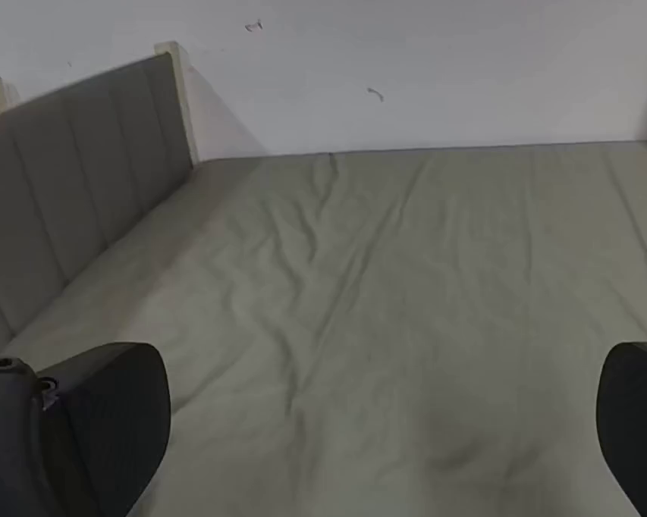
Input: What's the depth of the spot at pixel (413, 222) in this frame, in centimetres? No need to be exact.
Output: 84 cm, roughly.
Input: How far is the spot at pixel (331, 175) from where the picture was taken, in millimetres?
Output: It's 1079 mm away.
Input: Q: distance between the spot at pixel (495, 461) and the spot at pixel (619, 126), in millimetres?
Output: I'd say 1101 mm.
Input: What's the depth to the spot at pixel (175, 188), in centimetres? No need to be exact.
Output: That's 118 cm.
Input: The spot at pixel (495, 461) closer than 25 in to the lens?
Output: Yes
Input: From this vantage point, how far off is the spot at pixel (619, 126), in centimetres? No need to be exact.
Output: The camera is 103 cm from the spot at pixel (619, 126).
